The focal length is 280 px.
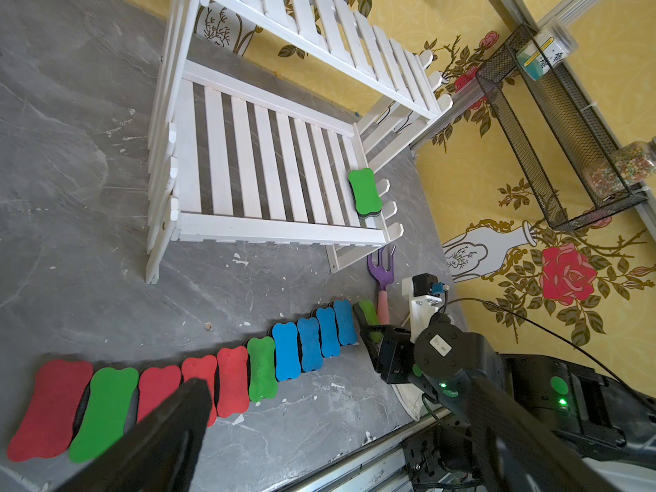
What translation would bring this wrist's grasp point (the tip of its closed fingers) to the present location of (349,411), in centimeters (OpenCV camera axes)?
(3.1, 19.4, 33.9)

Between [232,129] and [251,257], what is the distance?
0.581ft

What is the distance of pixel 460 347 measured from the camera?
27.1 cm

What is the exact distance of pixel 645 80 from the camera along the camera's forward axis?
1.748 ft

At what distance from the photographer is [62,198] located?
32.1 cm

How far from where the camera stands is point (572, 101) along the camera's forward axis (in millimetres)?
544

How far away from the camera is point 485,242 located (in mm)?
769

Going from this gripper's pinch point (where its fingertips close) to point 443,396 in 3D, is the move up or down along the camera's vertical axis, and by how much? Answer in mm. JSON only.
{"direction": "down", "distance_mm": 108}

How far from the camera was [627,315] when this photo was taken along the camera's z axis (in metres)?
0.54

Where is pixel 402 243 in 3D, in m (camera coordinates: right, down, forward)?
(0.187, -0.007, 0.686)

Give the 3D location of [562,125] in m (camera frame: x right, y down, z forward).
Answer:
(0.502, -0.242, 0.567)

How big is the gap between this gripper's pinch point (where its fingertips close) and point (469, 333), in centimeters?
23.0

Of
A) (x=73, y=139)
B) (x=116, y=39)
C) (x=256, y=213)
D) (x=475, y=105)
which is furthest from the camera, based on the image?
(x=475, y=105)

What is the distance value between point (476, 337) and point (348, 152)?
0.32 metres

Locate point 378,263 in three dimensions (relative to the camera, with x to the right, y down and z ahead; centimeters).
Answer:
(11.1, 3.5, 60.1)

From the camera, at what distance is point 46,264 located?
294 mm

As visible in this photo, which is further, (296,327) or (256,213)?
(296,327)

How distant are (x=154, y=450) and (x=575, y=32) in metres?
0.99

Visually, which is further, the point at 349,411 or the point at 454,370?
the point at 349,411

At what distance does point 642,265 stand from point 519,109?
0.43m

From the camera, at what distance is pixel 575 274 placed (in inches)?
23.94

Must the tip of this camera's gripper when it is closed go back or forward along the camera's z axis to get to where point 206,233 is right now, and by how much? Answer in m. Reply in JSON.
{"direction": "forward", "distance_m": 0.160}

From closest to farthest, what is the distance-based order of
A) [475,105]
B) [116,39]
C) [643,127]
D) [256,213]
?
[256,213]
[116,39]
[643,127]
[475,105]

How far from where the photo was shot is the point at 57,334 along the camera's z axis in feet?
0.93

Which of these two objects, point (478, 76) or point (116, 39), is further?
point (478, 76)

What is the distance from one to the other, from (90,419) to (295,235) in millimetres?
254

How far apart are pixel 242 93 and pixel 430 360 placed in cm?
37.3
